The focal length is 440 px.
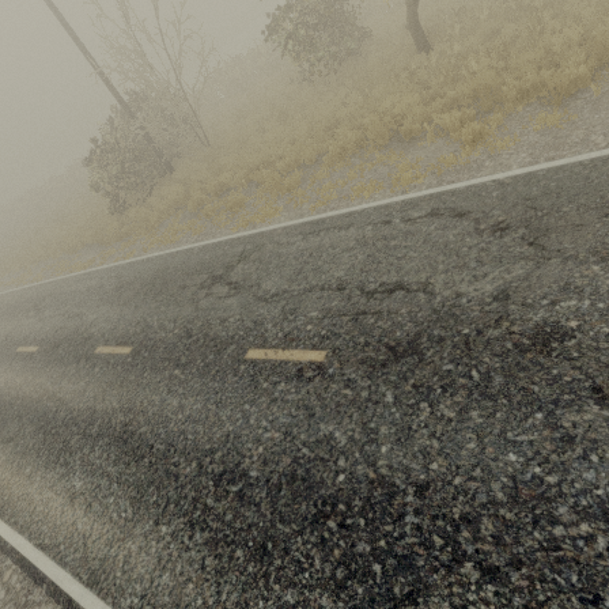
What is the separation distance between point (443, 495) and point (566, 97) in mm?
7266

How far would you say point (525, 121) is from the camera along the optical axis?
7.86 meters

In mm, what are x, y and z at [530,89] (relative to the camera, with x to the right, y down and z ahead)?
(4204, -4031, 8212)

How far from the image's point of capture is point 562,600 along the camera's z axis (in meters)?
3.10

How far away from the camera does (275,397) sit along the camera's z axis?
5.84m

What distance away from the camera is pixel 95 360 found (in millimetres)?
9512

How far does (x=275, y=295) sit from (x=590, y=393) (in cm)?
486

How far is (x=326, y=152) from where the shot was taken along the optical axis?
11892 mm

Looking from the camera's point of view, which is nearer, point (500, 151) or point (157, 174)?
point (500, 151)

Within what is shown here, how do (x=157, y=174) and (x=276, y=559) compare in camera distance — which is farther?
(x=157, y=174)

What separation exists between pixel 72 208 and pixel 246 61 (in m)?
14.0

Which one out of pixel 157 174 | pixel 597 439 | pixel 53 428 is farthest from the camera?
pixel 157 174

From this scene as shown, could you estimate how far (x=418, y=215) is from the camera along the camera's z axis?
7.19 m

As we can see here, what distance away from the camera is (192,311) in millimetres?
8772

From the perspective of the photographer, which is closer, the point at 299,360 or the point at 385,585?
the point at 385,585

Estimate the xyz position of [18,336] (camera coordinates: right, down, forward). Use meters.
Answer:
(-9.33, 1.02, 13.83)

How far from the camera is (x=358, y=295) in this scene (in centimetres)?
644

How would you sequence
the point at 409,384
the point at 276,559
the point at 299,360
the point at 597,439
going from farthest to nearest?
1. the point at 299,360
2. the point at 409,384
3. the point at 276,559
4. the point at 597,439

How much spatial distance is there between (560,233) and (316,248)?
3.98m

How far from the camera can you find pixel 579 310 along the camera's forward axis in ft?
14.7

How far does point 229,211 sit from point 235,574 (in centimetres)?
988

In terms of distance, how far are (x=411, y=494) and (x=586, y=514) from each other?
1351 mm

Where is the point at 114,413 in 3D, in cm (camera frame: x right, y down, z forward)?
(-338, 193, 763)
